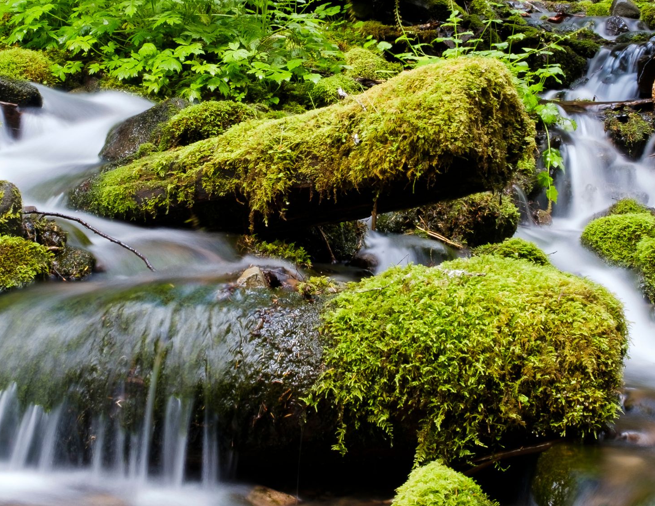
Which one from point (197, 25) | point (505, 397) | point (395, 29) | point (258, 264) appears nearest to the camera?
point (505, 397)

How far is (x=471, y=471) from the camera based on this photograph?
3.15 meters

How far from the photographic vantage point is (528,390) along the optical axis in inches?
123

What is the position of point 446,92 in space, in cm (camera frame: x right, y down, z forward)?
(44, -62, 339)

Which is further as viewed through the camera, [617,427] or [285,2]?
[285,2]

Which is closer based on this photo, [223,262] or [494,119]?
[494,119]

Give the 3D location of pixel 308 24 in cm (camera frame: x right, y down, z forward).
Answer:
(-13, -161, 606)

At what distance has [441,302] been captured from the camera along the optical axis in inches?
129

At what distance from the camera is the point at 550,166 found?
6.47 meters

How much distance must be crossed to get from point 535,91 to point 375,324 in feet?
13.4

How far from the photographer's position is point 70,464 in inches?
133

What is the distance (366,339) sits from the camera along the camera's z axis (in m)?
3.25

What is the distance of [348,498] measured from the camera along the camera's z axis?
3.37 metres

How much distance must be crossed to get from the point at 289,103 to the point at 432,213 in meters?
1.38

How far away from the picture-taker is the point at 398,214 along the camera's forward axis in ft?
16.3

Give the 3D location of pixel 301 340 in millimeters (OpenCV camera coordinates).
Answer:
(-107, 320, 3338)

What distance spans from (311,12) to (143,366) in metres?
4.32

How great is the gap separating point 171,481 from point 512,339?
1.35m

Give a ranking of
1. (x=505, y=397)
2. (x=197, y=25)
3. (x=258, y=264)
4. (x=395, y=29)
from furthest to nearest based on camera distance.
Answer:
1. (x=395, y=29)
2. (x=197, y=25)
3. (x=258, y=264)
4. (x=505, y=397)

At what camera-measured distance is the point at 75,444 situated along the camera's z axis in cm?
340

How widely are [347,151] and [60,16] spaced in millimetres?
4026

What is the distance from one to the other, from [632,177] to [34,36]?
190 inches
